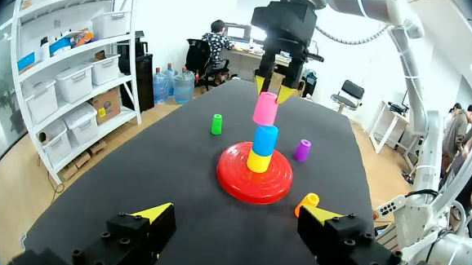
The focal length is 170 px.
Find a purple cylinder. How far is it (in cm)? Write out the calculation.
Pixel: (305, 146)
Edges: (298, 161), (307, 140)
Size in pixels = √((307 - 298)² + (161 - 140)²) = 23 px
Physical size ≈ 5.9 cm
Depth = focal length × physical size / size in pixels = 170 × 5.9 / 23 = 43.6 cm
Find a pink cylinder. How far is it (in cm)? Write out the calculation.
Pixel: (264, 113)
Edges: (256, 106), (276, 111)
Size in pixels = √((276 - 256)² + (111 - 106)²) = 21 px
Physical size ≈ 3.7 cm
Depth = focal length × physical size / size in pixels = 170 × 3.7 / 21 = 30.0 cm
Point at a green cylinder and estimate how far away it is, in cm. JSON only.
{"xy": [217, 117], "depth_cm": 46.5}
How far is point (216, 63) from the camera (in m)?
2.206
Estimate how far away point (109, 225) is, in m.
0.062
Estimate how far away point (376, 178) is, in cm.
145.0
